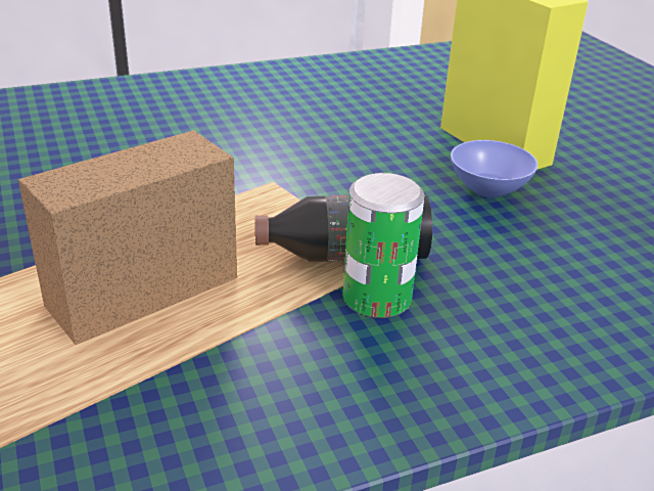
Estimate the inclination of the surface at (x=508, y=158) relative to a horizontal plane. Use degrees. Approximately 58°.
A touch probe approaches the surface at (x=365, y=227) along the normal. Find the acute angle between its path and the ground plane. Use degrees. Approximately 0°.
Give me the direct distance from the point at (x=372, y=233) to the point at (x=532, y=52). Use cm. Approximately 37.0 cm.
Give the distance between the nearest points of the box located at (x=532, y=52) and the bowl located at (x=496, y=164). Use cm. Approximately 1.0 cm.
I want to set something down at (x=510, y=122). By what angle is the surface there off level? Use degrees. Approximately 90°.
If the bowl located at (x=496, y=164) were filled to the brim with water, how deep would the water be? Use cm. Approximately 3.4 cm.
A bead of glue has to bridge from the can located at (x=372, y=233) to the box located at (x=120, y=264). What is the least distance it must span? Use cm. Approximately 10.6 cm.
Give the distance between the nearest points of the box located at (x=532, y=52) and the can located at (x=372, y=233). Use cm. Approximately 29.4 cm.
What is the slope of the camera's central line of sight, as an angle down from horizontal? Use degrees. Approximately 33°.
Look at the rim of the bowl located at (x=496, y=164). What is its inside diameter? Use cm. Approximately 9.8 cm.
